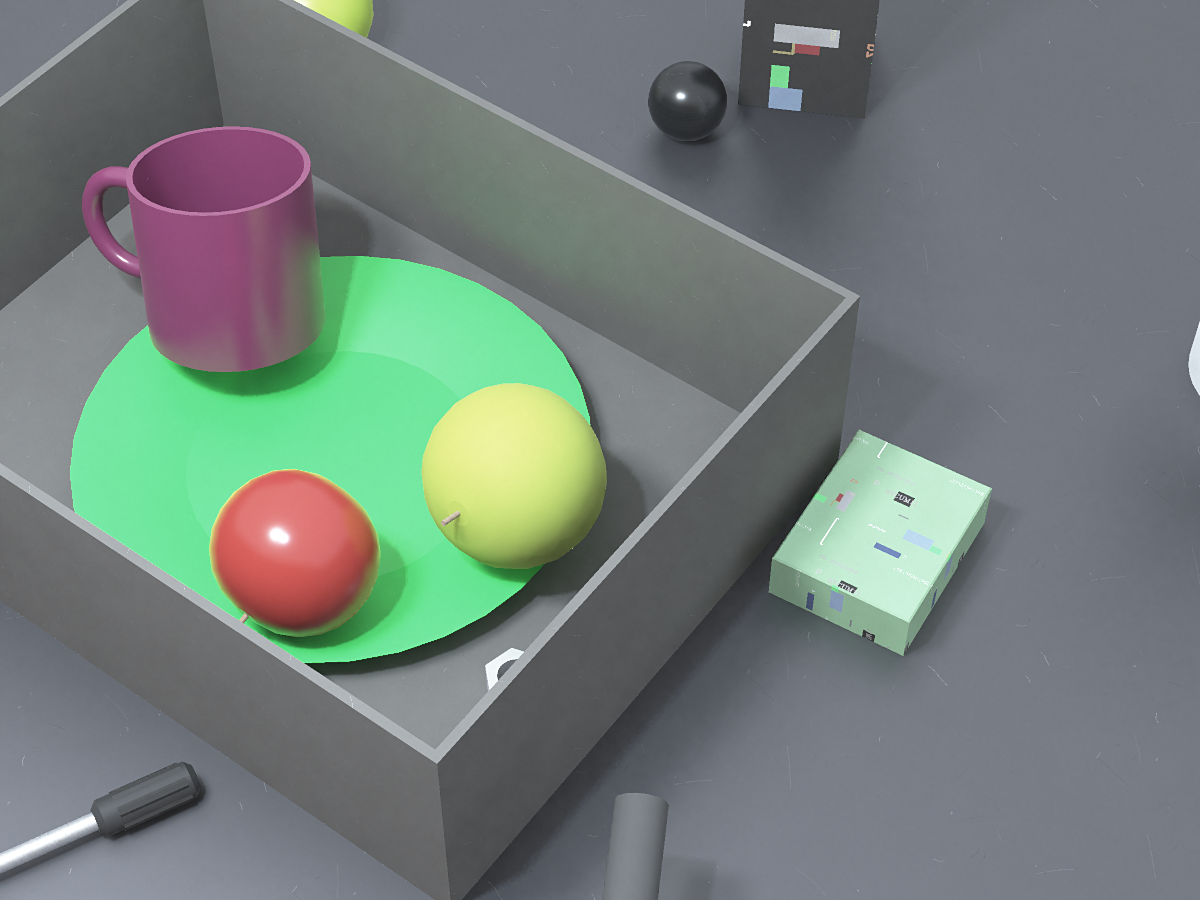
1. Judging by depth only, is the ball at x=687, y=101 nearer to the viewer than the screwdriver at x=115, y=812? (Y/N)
N
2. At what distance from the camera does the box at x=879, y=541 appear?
About 107.5 centimeters
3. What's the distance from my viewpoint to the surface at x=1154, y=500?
About 112.6 centimeters
